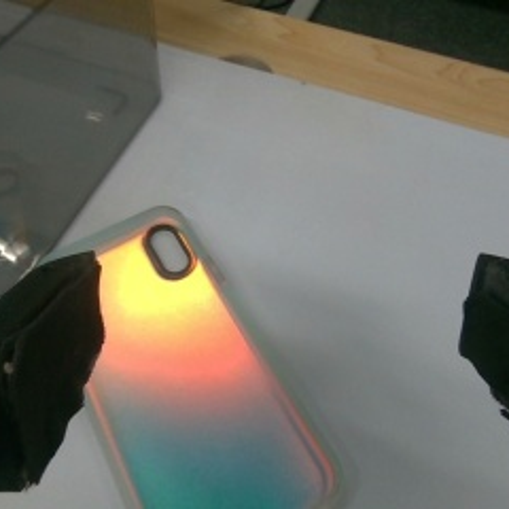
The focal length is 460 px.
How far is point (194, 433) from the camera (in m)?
0.179
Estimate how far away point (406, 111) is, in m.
0.281
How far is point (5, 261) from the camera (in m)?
0.193
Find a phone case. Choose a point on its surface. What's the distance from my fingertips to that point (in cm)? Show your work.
Where the fingertips would meet: pixel (271, 280), depth ≈ 11.2 cm
Phone case: pixel (204, 372), depth ≈ 19.2 cm
Forward = object depth - fingertip depth = 19.2 - 11.2 = 8.0 cm
Right of the fingertips ≈ -2.1 cm
Down from the fingertips ≈ 4.3 cm
Straight-line distance = √(forward² + right² + down²) = √(8.0² + (-2.1)² + 4.3²) = 9.3 cm
